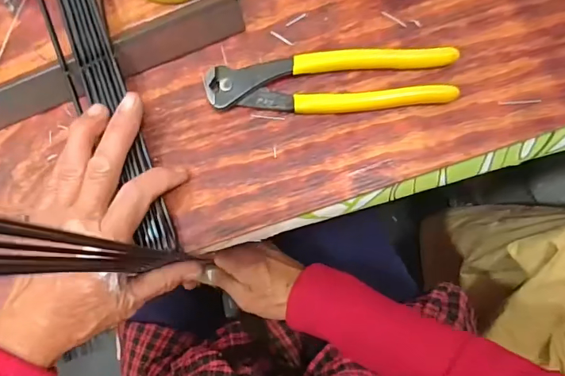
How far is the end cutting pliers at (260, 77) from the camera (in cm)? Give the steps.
Edge pixels: (207, 99), (457, 88)
Real size across the line of sight ≈ 17.4 cm
Size in pixels = √((457 - 207)² + (99 - 88)²) = 250 px
Focal length ≈ 450 px
Depth = focal length · real size / size in pixels = 450 · 17.4 / 250 = 31.3 cm
